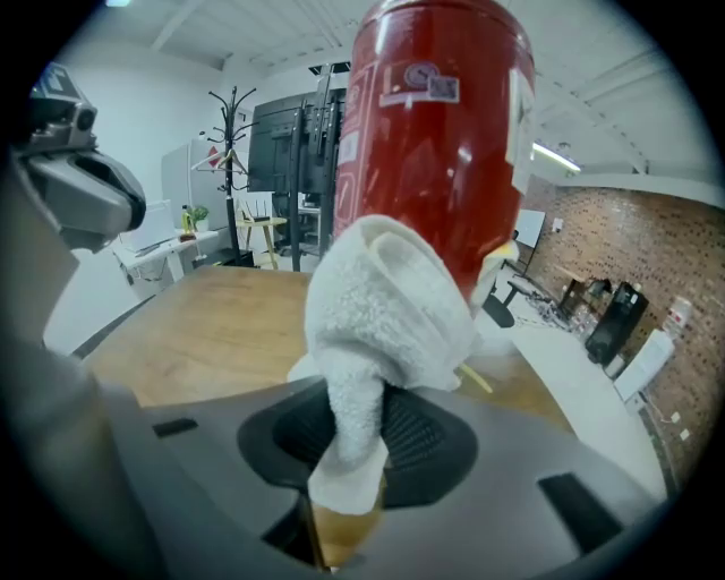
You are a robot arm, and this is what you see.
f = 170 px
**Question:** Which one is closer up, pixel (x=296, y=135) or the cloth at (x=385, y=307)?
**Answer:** the cloth at (x=385, y=307)

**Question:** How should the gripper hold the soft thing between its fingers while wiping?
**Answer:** Keep a firm grip on the bunched part so it doesn't slip out while the loose part does the wiping.

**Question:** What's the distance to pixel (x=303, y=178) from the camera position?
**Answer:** 897 mm

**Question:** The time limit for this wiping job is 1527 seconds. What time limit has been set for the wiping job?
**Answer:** The time limit is 1527 seconds.

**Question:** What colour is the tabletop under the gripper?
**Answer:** The tabletop is a light wooden brown.

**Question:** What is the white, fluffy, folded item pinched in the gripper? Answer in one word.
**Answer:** Towel

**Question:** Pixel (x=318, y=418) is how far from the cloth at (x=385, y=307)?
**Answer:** 67 mm

